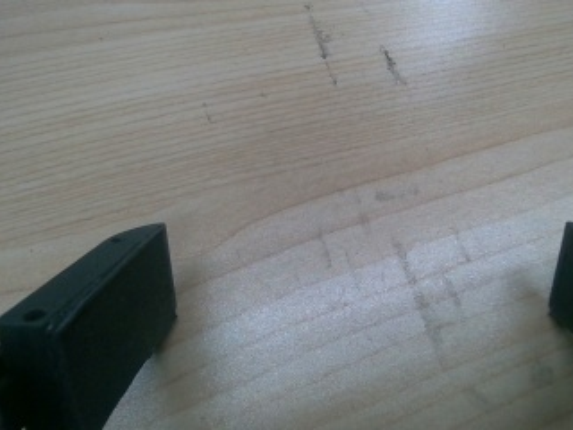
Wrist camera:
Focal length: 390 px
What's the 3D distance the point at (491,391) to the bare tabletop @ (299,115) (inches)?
3.7 inches
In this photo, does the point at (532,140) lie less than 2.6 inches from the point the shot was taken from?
no
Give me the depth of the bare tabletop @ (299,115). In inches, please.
4.9 inches
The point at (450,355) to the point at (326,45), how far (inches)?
4.2 inches
